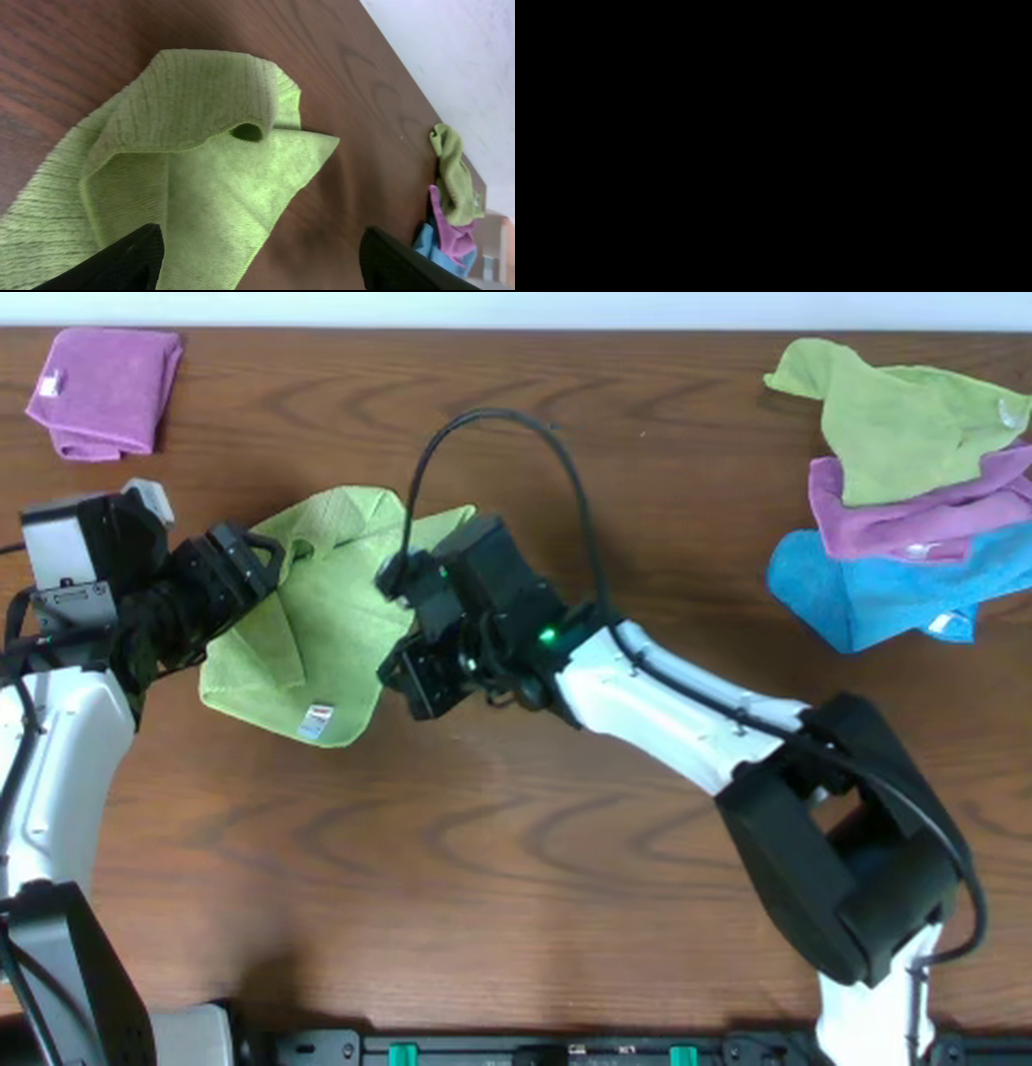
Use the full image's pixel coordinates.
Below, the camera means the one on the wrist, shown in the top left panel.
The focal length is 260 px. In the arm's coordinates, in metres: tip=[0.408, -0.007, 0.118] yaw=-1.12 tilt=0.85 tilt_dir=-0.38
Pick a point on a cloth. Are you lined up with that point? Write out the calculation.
Cloth: pixel (202, 185)
Going straight down, the gripper lands at: (152, 201)
Offset right in the picture ≈ 0.046 m
Offset up in the picture ≈ 0.009 m
Picture right, in the arm's axes = (cos(yaw), sin(yaw)) = (cos(-1.12), sin(-1.12)) = (0.436, -0.900)
Picture up, in the arm's axes = (-sin(yaw), cos(yaw)) = (0.900, 0.436)
Move = offset right × picture right + offset up × picture up = 0.046 × (0.436, -0.900) + 0.009 × (0.900, 0.436) = (0.028, -0.037) m
Goal = tip + move = (0.408, -0.007) + (0.028, -0.037) = (0.436, -0.044) m
Length of the move = √(0.028² + (-0.037)²) = 0.046 m
Lined up (within 0.02 m)? 0.046 ≥ 0.02, so no
